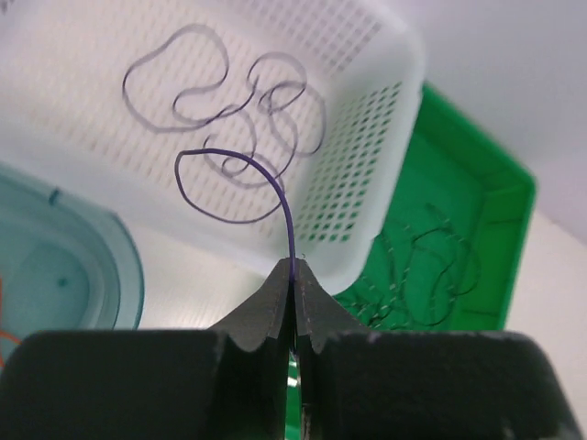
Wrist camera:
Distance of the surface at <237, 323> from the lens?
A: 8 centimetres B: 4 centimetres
A

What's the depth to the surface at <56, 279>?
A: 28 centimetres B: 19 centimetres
A

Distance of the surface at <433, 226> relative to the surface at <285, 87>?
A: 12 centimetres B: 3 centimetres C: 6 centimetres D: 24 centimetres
D

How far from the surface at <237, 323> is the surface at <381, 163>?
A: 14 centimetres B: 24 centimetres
B

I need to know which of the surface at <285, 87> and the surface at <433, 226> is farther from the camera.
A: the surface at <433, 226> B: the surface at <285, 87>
A

